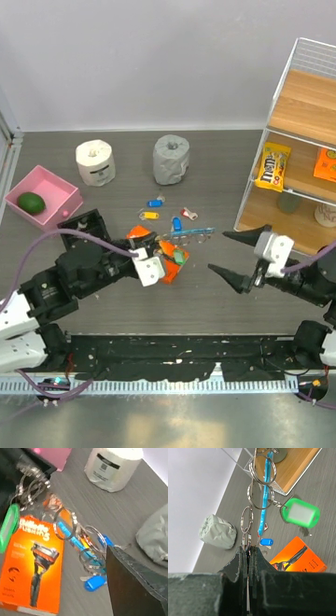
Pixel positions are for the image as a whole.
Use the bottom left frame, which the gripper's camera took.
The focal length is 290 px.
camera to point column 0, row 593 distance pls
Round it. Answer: About 43 cm
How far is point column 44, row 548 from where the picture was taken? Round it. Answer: About 51 cm
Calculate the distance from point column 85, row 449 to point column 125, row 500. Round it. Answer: About 20 cm
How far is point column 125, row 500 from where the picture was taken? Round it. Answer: About 71 cm
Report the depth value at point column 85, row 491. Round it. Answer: About 68 cm
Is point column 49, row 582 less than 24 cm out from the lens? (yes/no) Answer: No
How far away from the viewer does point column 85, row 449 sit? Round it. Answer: About 79 cm
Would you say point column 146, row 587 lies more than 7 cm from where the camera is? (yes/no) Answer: Yes
